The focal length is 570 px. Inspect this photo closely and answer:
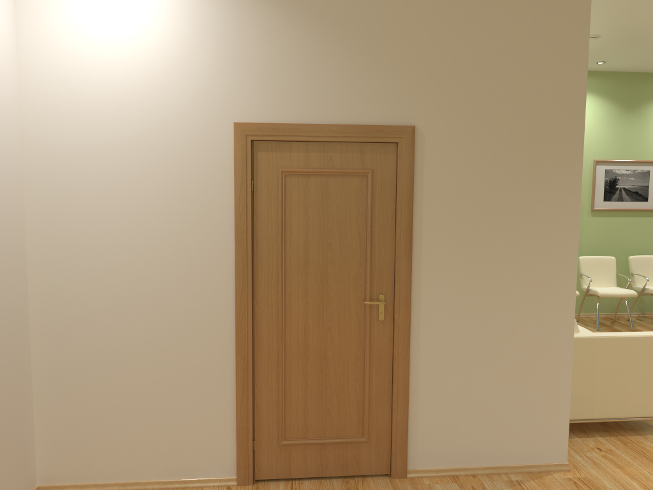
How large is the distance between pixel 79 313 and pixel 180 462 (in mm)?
1046

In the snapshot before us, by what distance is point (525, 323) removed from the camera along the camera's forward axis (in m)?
3.45

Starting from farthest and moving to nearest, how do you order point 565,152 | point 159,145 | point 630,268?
point 630,268 → point 565,152 → point 159,145

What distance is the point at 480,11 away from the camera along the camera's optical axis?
3.23 metres

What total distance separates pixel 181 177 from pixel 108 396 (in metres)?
1.32

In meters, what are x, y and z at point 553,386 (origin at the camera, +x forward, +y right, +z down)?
(3.51, 1.41, 0.88)

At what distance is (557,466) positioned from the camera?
140 inches

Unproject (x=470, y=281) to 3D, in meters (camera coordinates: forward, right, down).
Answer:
(3.39, 0.86, 0.22)

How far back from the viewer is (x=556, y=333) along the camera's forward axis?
3478 millimetres

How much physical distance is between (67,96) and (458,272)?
2.41m

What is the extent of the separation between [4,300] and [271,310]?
1384 millimetres

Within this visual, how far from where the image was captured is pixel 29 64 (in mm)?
3019

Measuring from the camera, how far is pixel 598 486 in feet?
11.1

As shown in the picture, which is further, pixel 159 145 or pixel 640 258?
pixel 640 258

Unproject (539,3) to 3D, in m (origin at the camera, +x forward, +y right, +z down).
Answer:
(3.26, 1.23, -1.39)

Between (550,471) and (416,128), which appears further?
(550,471)

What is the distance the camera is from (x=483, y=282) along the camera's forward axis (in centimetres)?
340

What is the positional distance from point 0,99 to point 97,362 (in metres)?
1.48

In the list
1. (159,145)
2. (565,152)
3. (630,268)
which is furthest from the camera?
(630,268)

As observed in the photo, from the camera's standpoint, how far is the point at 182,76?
3.10 m

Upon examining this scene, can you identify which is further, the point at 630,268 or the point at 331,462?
the point at 630,268

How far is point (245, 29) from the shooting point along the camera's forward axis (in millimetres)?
3112

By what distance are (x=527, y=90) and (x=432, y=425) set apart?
2082 mm
